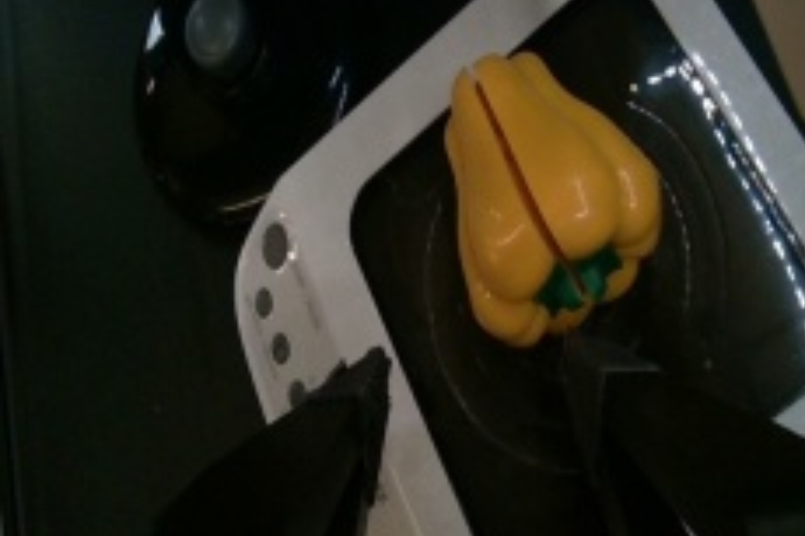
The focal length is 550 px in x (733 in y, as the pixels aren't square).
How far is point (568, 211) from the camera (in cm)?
12.5
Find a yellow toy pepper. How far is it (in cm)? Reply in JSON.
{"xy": [558, 211], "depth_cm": 12.5}
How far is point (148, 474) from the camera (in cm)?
22.6
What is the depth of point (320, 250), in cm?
18.3
